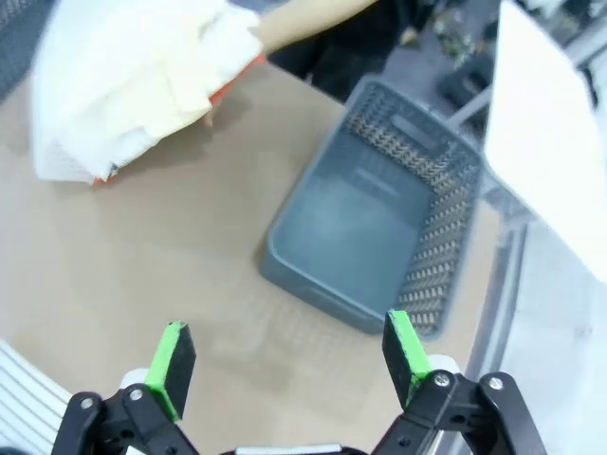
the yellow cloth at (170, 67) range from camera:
30.9 cm
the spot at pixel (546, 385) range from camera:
115.9 cm
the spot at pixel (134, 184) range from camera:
42.7 cm
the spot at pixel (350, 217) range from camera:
50.7 cm
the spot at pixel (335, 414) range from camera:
42.1 cm
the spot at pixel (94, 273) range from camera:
38.2 cm
